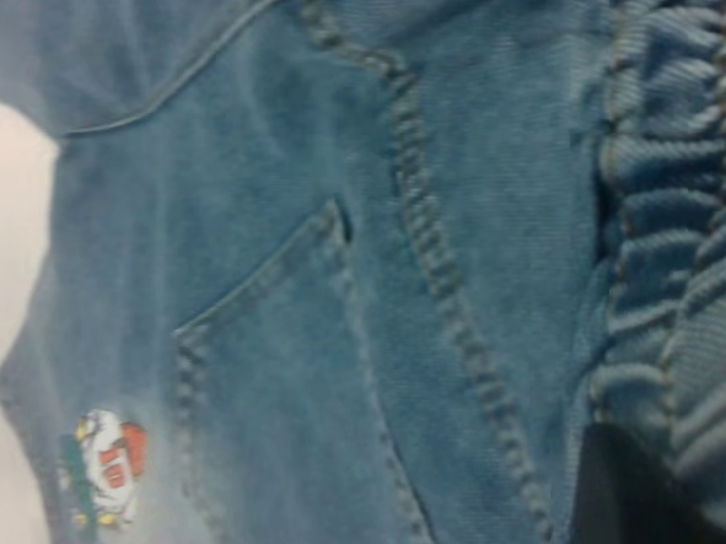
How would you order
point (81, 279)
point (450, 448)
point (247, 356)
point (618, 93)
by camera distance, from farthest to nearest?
point (81, 279), point (247, 356), point (450, 448), point (618, 93)

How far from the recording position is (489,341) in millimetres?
175

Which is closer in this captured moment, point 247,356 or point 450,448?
point 450,448

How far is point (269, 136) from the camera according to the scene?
0.23m

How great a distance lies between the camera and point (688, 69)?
0.13 meters

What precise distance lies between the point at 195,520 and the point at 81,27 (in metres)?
0.20

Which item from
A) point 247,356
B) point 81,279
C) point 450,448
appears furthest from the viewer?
point 81,279

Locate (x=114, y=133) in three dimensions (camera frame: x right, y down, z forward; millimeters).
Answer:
(-100, -56, 303)

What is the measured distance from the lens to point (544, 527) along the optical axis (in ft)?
0.56

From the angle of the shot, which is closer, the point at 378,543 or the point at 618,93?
the point at 618,93

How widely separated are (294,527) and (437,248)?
119 mm

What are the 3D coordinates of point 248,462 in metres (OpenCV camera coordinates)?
(-0.040, 0.067, 0.263)

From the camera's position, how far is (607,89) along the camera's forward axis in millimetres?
142

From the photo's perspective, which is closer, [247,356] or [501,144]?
[501,144]

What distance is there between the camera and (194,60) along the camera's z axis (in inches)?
9.73

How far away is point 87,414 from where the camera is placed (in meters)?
0.37

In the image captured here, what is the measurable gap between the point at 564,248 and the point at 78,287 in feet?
0.86

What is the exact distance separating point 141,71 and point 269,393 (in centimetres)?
12.8

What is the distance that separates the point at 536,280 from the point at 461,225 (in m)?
0.02

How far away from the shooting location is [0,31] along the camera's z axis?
38.7 centimetres

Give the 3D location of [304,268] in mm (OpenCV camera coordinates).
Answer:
(-18, -1, 224)

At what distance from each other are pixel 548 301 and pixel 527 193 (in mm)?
24

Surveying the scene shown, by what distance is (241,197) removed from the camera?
241mm
